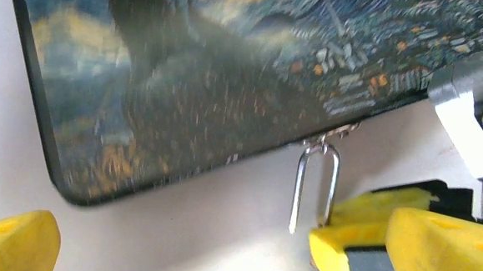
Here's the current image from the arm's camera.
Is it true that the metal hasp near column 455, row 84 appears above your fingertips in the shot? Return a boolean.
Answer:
True
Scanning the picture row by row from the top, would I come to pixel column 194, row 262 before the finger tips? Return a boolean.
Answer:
False
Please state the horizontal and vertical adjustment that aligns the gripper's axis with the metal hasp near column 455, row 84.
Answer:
Right: 3.3 in; up: 1.1 in
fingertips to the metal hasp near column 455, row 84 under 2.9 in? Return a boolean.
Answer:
False
